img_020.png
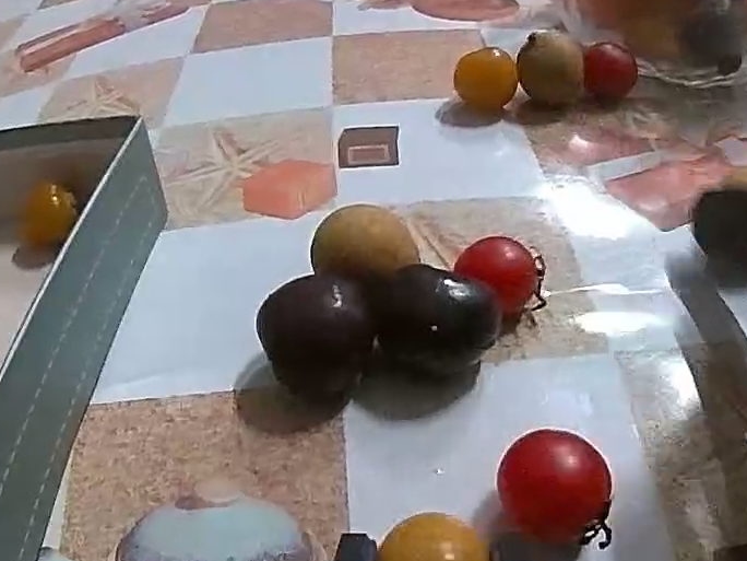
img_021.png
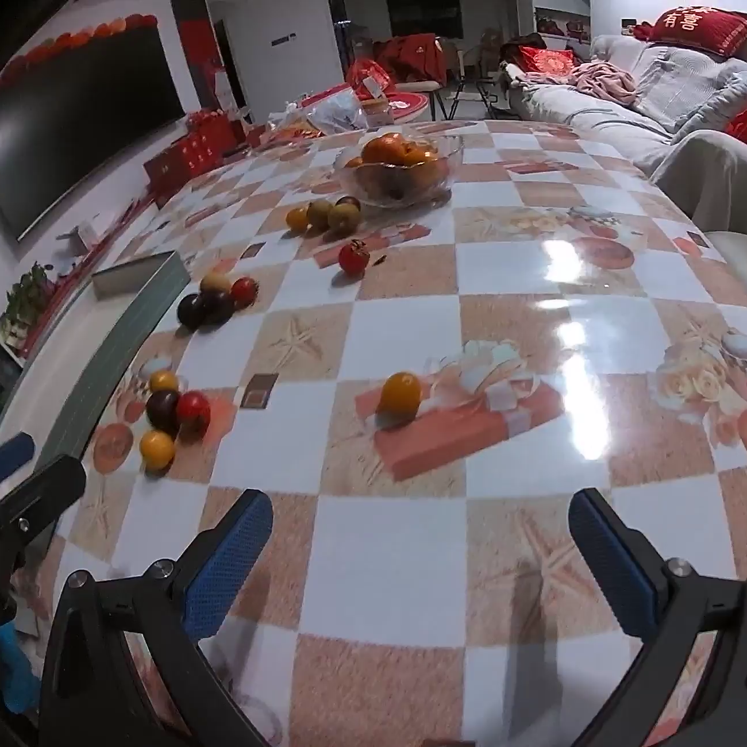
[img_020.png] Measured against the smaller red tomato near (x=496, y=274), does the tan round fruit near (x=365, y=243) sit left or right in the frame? Left
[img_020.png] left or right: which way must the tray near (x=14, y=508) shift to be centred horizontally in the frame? Right
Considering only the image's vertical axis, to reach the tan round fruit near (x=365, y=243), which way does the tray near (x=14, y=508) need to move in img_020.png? Up
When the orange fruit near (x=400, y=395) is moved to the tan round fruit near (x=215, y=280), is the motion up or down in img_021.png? Up
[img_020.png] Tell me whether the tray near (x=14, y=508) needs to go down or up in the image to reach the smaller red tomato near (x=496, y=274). Up
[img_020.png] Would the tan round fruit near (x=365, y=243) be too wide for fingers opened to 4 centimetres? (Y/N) N
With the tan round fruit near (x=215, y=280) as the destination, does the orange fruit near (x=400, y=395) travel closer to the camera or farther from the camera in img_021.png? Farther
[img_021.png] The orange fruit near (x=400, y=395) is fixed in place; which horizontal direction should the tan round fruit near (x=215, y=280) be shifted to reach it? Right
